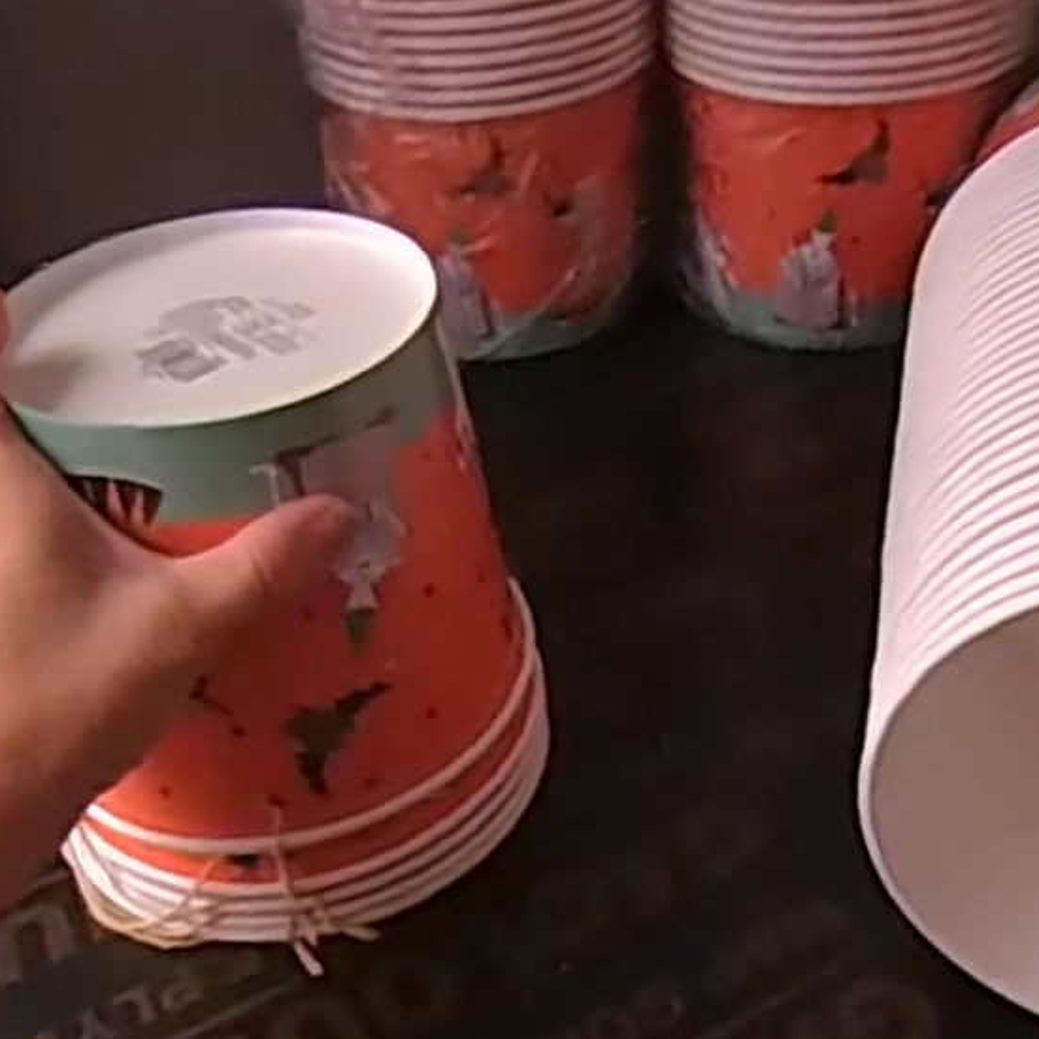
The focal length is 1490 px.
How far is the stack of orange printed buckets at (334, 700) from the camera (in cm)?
46.8
